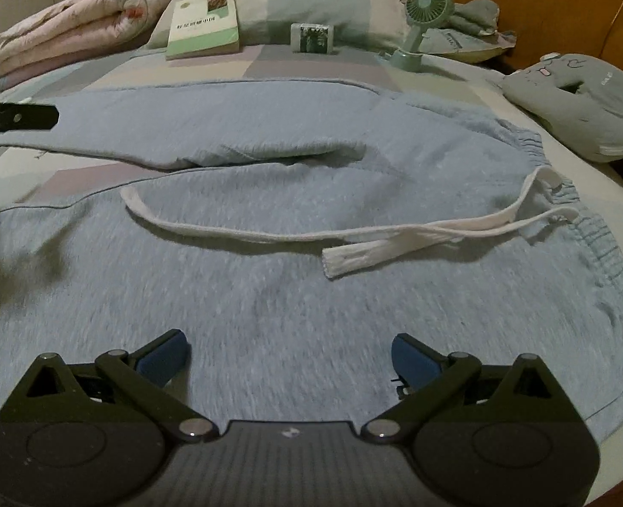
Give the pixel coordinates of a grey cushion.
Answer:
(578,100)

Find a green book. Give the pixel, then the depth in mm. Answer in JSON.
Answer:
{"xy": [203, 24], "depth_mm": 570}

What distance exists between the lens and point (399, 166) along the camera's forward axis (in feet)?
0.77

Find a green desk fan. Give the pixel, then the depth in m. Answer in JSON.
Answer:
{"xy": [422, 15], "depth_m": 0.469}

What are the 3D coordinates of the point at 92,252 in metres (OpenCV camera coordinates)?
(-0.146, -0.002, 0.176)

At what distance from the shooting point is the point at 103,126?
31.2 cm

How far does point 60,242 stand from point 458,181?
0.31 meters

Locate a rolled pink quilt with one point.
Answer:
[75, 19]

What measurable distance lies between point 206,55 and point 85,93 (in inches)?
10.97

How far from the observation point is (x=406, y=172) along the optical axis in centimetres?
23.2

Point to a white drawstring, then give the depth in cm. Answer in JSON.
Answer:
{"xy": [301, 234], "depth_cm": 18.4}

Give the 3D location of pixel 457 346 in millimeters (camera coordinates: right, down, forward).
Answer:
(78, 48, 150)

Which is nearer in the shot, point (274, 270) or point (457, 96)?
point (274, 270)

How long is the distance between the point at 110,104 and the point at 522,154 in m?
0.55

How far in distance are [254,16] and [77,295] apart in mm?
733

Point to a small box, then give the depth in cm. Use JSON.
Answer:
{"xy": [313, 38], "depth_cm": 54.0}

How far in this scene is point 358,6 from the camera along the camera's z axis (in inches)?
22.90

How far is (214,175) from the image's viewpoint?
219 millimetres

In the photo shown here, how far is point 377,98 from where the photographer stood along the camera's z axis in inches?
14.49

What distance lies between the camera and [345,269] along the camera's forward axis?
178mm

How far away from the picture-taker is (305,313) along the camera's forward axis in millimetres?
159

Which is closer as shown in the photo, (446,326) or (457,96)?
(446,326)

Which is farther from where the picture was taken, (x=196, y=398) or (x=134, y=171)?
(x=134, y=171)
